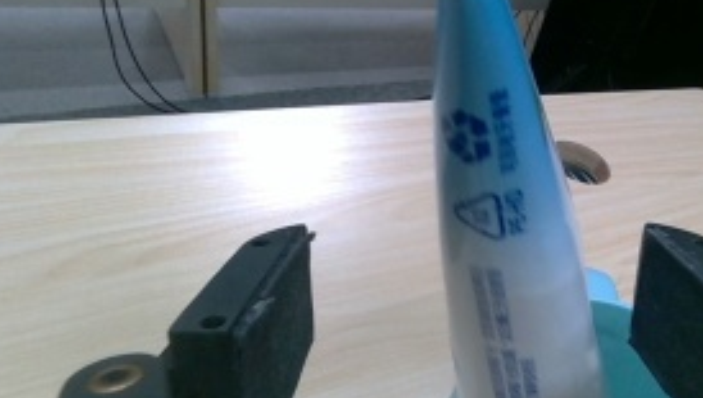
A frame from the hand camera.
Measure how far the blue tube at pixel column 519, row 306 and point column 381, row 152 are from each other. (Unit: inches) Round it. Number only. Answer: 11
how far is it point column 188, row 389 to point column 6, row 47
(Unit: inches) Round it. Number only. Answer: 67
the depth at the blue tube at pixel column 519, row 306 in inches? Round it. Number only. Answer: 3
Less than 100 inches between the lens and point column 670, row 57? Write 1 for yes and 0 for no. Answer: 1
